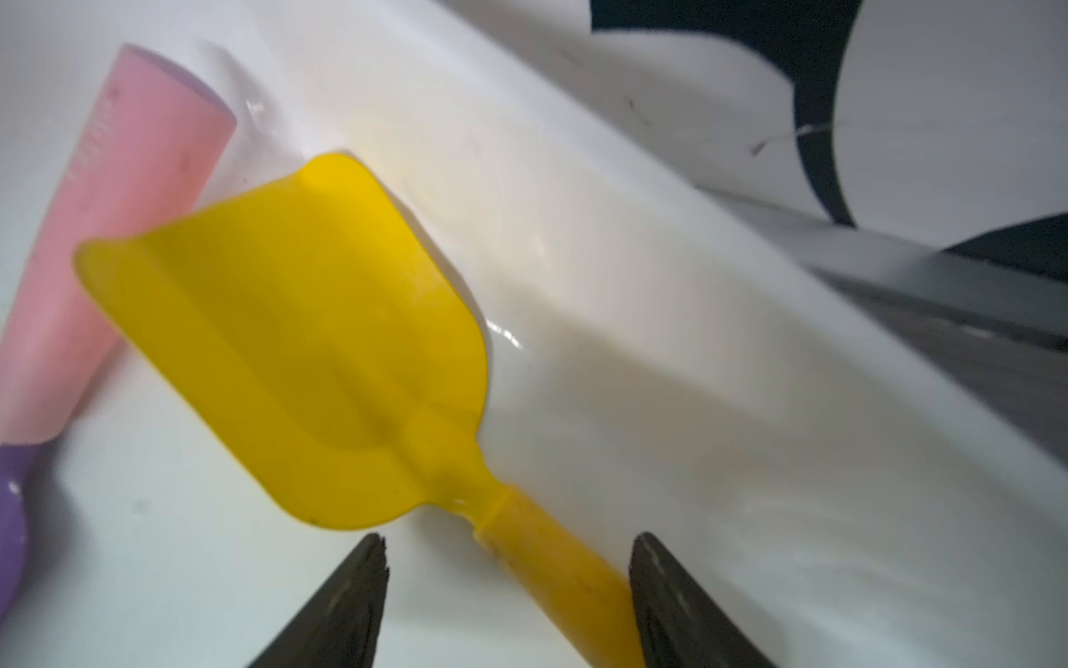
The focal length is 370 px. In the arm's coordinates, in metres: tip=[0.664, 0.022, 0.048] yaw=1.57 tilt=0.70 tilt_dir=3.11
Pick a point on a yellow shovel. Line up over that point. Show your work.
Yellow shovel: at (287, 302)
Going straight down, the gripper lands at: (515, 536)
Gap right in the image ~ -0.064 m
Gap up in the image ~ 0.059 m
Image right, in the arm's axes = (cos(yaw), sin(yaw)) = (cos(1.57), sin(1.57)) = (0.001, 1.000)
Image up, in the arm's axes = (-sin(yaw), cos(yaw)) = (-1.000, 0.001)
Move = gap right * image right + gap up * image up = -0.064 * (0.001, 1.000) + 0.059 * (-1.000, 0.001) = (-0.059, -0.064) m
Goal = tip + move = (0.664, 0.022) + (-0.059, -0.064) = (0.605, -0.042) m
Distance to move = sqrt((-0.059)**2 + (-0.064)**2) = 0.087 m
Lined up before moving (within 0.02 m)? 0.087 >= 0.02, so no
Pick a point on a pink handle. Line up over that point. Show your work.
Pink handle: at (157, 131)
Going straight down, the gripper lands at: (515, 536)
Gap right in the image ~ -0.097 m
Gap up in the image ~ 0.100 m
Image right, in the arm's axes = (cos(yaw), sin(yaw)) = (cos(1.57), sin(1.57)) = (0.001, 1.000)
Image up, in the arm's axes = (-sin(yaw), cos(yaw)) = (-1.000, 0.001)
Move = gap right * image right + gap up * image up = -0.097 * (0.001, 1.000) + 0.100 * (-1.000, 0.001) = (-0.100, -0.097) m
Goal = tip + move = (0.664, 0.022) + (-0.100, -0.097) = (0.564, -0.075) m
Distance to move = sqrt((-0.100)**2 + (-0.097)**2) = 0.139 m
Lined up before moving (within 0.02 m)? 0.139 >= 0.02, so no
